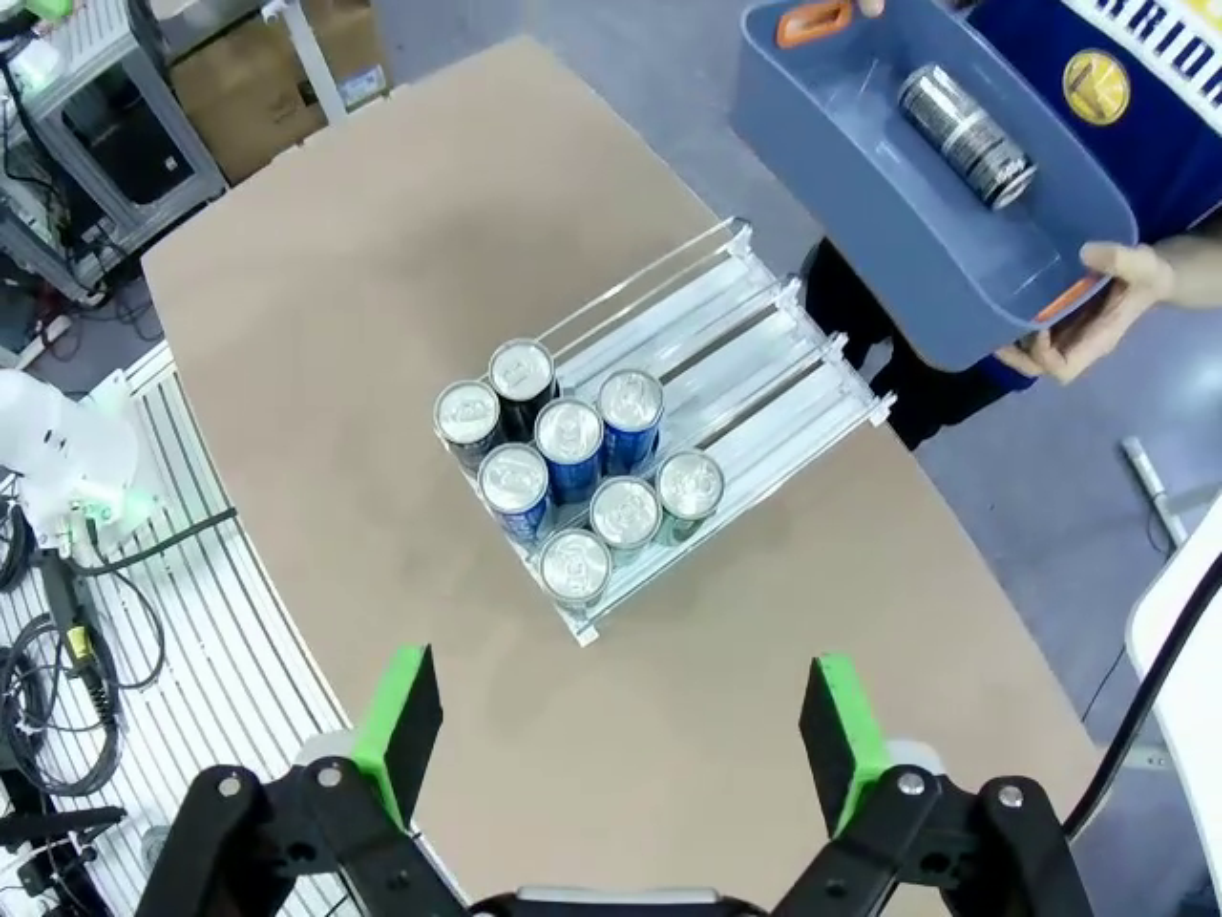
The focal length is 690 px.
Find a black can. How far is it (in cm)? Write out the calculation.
Location: (520, 367)
Opposite edges: (498, 397), (555, 380)
Size in pixels = sqrt((555 - 498)**2 + (397 - 380)**2) = 59 px
Physical size ~ 4.6 cm
Distance = focal length * physical size / size in pixels = 690 * 4.6 / 59 = 53.8 cm
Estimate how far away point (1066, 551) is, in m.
1.577
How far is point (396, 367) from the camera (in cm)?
66.8
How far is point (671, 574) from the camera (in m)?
0.622
